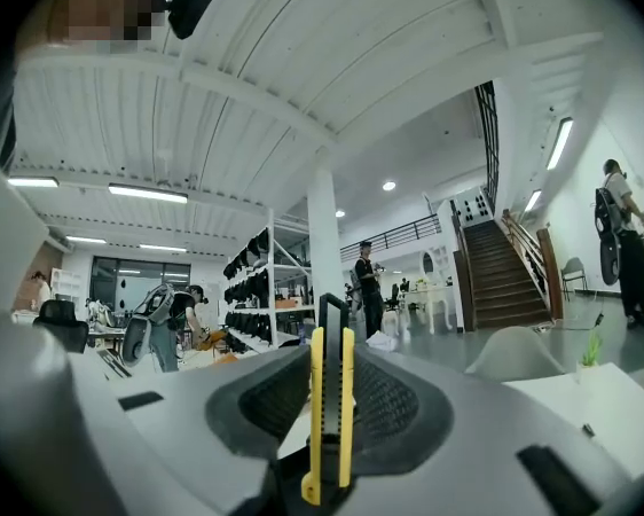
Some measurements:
> Distance from camera: which is greater, the spot at pixel x=455, y=298 or the spot at pixel x=463, y=164?
The spot at pixel x=463, y=164
> How far apart are the spot at pixel x=436, y=267 and the spot at pixel x=271, y=234 in real space, point to point? Report lengths in centimetres.
296 cm
> Checking: how far is the spot at pixel x=369, y=298 from my camera right now? Report lengths in centimetres.
273 cm
> quick check: the spot at pixel x=436, y=267 or the spot at pixel x=271, y=234 closer to cam?
The spot at pixel x=271, y=234
> How far away from the viewer does the spot at pixel x=188, y=221 sit? Report lengths in centimetres.
352 cm
> How far is the spot at pixel x=301, y=130 from me, looking through this camera? Report lengths in centimetres.
158 cm
> Q: distance between the spot at pixel x=463, y=164 and the spot at pixel x=369, y=298? Report lengths in centimetres.
616 cm
